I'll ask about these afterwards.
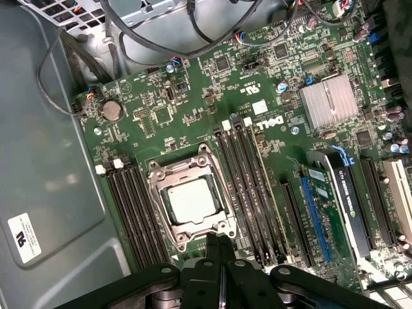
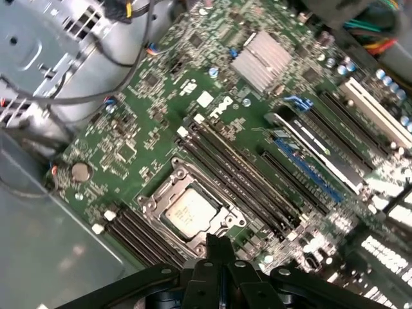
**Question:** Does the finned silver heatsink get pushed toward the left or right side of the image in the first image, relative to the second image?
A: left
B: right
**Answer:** B

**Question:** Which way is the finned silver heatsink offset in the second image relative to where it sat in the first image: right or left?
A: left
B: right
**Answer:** A

